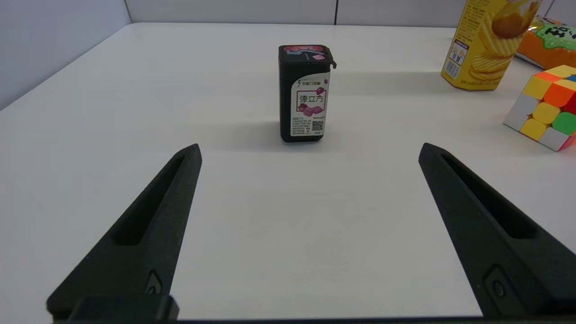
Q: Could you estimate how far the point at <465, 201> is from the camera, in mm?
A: I'd estimate 94 mm.
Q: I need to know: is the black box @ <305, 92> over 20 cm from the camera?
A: yes
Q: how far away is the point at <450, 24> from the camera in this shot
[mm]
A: Somewhere near 610 mm.
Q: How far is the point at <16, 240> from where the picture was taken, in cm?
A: Roughly 21.4 cm from the viewpoint.
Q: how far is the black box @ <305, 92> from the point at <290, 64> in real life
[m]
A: Approximately 0.029 m.
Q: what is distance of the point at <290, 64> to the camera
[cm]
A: The camera is 24.0 cm from the point at <290, 64>.
